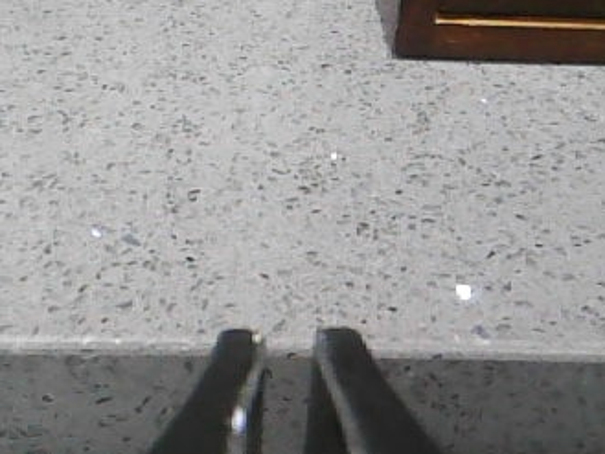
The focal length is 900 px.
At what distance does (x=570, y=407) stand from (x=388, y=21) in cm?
13.5

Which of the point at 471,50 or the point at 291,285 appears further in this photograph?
the point at 471,50

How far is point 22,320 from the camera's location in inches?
7.43

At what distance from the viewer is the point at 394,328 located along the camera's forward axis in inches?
7.58

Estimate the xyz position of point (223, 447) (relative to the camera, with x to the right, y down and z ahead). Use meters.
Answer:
(-0.007, 0.020, 0.085)

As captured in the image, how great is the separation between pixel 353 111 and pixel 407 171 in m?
0.030

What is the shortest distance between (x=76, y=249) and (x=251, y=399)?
12.0 centimetres

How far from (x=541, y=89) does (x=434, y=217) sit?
72mm

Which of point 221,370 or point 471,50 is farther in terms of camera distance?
point 471,50

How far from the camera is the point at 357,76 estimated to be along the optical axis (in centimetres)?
26.6

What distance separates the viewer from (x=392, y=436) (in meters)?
0.089

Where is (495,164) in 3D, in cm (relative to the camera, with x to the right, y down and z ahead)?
(5.0, -1.6, 23.6)

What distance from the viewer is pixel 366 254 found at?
208 mm

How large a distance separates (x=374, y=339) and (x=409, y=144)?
0.069 m

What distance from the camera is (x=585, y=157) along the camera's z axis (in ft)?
0.787

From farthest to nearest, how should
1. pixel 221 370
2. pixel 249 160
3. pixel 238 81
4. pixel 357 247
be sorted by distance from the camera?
pixel 238 81 → pixel 249 160 → pixel 357 247 → pixel 221 370

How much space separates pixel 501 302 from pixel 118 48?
141mm

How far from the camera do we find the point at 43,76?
0.256 meters

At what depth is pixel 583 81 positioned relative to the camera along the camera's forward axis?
27.0 cm

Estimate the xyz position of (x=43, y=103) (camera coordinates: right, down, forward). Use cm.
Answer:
(-7.1, -3.4, 24.6)

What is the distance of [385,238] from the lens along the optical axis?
21.2 centimetres

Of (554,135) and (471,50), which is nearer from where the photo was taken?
(554,135)

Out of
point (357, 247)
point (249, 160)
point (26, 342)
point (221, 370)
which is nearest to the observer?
point (221, 370)
